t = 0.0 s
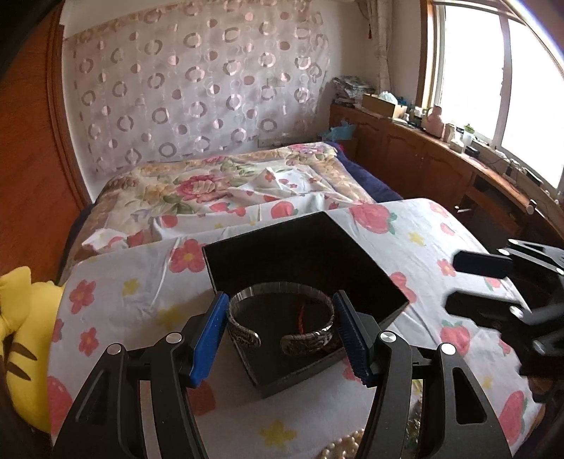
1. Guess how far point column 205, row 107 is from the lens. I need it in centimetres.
roughly 149.5 cm
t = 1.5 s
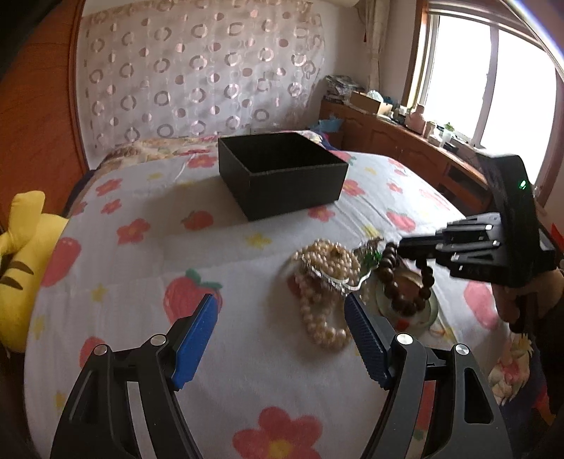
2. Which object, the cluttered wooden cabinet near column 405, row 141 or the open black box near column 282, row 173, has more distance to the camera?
the cluttered wooden cabinet
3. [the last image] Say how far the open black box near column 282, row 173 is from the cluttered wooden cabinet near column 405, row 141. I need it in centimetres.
roughly 149.6 cm
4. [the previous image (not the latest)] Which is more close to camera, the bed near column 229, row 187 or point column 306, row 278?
point column 306, row 278
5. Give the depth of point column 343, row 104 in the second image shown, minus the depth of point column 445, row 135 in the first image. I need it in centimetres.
66.5 cm
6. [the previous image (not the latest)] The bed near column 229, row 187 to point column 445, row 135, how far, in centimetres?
roughly 150.4 cm
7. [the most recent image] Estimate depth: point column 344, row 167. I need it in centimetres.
roughly 24.2 cm
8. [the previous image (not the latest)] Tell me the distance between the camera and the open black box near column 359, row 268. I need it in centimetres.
roughly 18.3 cm
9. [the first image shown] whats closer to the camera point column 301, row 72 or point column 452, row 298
point column 452, row 298
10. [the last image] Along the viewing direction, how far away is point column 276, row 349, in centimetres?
roughly 13.6 cm
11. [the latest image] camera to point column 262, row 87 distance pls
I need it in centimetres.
roughly 167.1 cm
